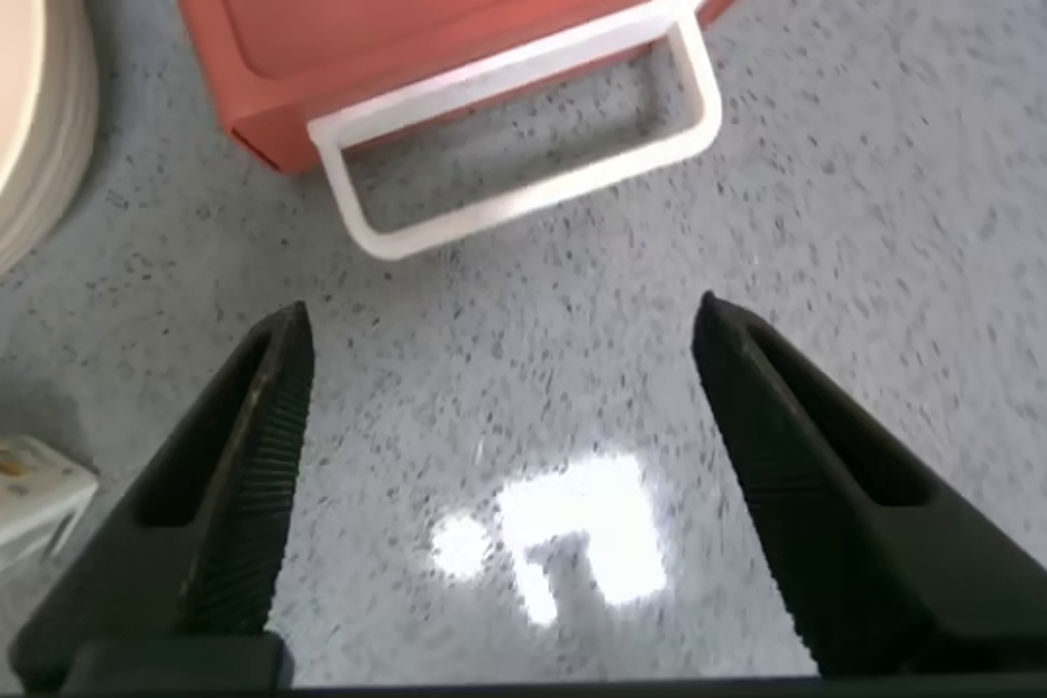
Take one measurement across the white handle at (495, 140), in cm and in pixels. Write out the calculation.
True size ≈ 14.8 cm
Edge pixels: (336, 196), (711, 65)
Size in pixels = √((711 - 336)² + (196 - 65)²) = 397 px
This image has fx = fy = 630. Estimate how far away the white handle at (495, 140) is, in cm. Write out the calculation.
Distance from the camera = focal length × true size / size in pixels = 630 × 14.8 / 397 = 23.5 cm
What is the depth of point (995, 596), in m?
0.061
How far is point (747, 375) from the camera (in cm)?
10.0
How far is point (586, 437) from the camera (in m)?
0.284
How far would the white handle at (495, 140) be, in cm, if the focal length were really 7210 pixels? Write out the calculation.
Distance from the camera = focal length × true size / size in pixels = 7210 × 14.8 / 397 = 268.8 cm
